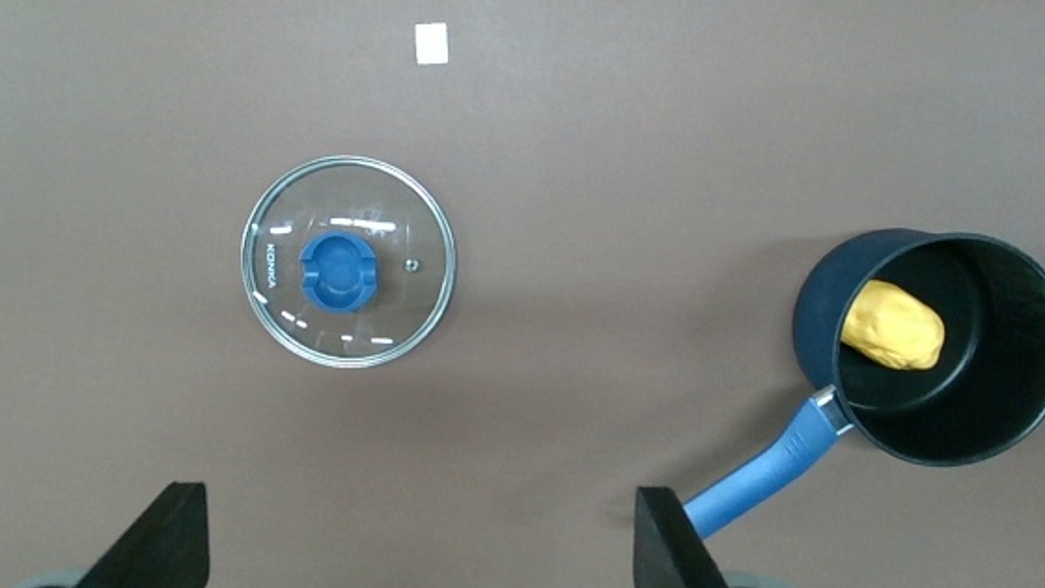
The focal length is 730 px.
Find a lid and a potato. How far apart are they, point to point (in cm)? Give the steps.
Lid: pixel (351, 262), depth ≈ 53.2 cm
Potato: pixel (896, 327), depth ≈ 53.5 cm
Offset across the image ≈ 40.8 cm
Depth offset = 53.5 - 53.2 = 0.3 cm
Straight-line distance = √(offset across the image² + depth offset²) = √(40.8² + 0.3²) = 40.8 cm
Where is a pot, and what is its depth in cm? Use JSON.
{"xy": [1010, 387], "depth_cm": 53.9}
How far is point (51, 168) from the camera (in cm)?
57.8
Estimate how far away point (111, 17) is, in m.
0.565
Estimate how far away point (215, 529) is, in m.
0.608
